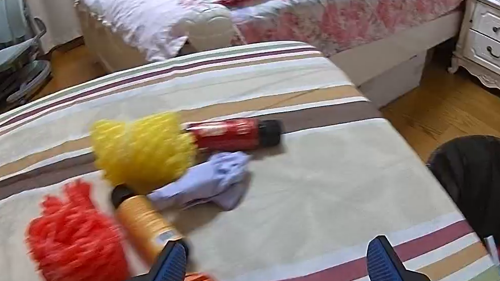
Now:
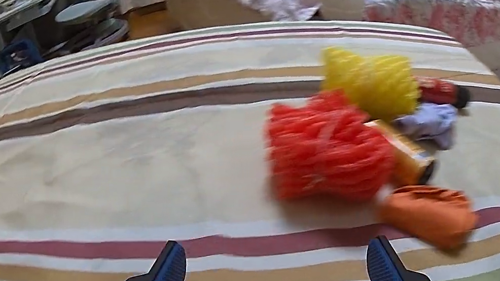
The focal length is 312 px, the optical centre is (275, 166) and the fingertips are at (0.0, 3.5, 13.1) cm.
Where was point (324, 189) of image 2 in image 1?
out of view
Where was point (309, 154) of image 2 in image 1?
[42, 256]
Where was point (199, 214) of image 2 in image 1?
out of view
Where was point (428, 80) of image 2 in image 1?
[224, 124]
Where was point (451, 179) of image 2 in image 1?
[222, 250]
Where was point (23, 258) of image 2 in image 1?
out of view
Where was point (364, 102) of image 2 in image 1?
[126, 176]
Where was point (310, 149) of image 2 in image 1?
[42, 251]
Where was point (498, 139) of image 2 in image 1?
[319, 178]
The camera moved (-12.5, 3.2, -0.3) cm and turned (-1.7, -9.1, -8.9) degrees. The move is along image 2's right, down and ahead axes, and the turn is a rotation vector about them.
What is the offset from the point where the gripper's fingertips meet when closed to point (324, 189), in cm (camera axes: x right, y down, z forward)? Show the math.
Same point in image 1: out of view, so can't triangulate
Depth by eye ≈ 15.7 cm
Right of the camera = (x - centre x) × depth / focal length = (324 - 275) × 15.7 / 312 = 2.5 cm
Down from the camera = (y - centre y) × depth / focal length = (189 - 166) × 15.7 / 312 = 1.2 cm
Offset = (right, down, depth) - fingertips = (2.5, 1.2, 15.7) - (0.0, 3.5, 13.1) = (2.5, -2.3, 2.6) cm
Between the fingers? no
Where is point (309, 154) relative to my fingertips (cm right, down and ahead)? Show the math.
Same point in image 1: (42, 256)
Lens distortion: too large to triangulate
Depth by eye ≈ 15.2 cm
Right of the camera = (x - centre x) × depth / focal length = (309 - 275) × 15.2 / 312 = 1.7 cm
Down from the camera = (y - centre y) × depth / focal length = (154 - 166) × 15.2 / 312 = -0.6 cm
Offset = (right, down, depth) - fingertips = (1.7, -0.6, 15.2) - (0.0, 3.5, 13.1) = (1.7, -4.1, 2.1) cm
Between the fingers? no
